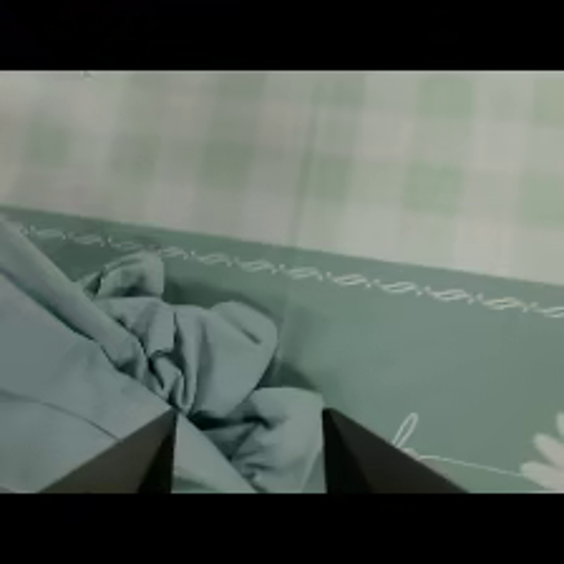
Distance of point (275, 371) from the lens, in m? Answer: 0.419 metres
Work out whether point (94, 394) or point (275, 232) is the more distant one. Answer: Point (275, 232)
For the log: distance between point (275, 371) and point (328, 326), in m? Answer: 0.051 metres
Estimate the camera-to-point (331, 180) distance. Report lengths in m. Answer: 0.448 metres
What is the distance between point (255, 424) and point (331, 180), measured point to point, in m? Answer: 0.196 metres
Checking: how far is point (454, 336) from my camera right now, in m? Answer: 0.401 metres
